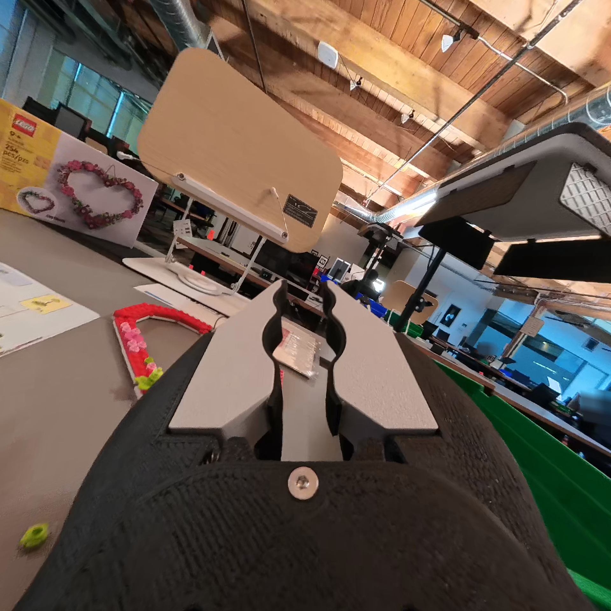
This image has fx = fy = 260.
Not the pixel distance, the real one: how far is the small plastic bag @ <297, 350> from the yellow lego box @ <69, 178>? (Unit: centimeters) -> 46 cm
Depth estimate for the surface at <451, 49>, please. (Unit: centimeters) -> 259 cm
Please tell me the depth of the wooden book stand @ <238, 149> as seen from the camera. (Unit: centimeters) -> 46 cm
